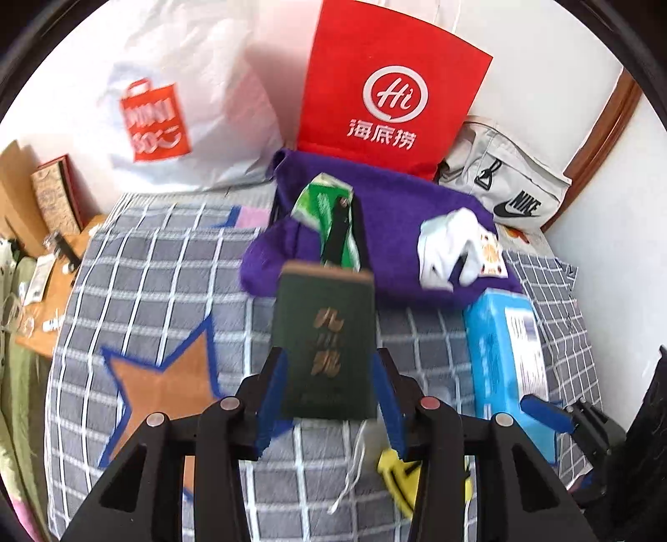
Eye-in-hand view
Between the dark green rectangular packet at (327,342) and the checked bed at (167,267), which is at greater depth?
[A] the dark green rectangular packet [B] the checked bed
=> B
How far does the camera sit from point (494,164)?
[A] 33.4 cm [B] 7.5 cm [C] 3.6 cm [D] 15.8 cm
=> A
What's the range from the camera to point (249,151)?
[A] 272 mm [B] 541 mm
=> A
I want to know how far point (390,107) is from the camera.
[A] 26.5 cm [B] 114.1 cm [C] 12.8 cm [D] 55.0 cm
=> A
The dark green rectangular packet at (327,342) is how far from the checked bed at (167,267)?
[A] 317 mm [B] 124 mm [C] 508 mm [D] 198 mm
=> D
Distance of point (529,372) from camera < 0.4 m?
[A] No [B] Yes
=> B
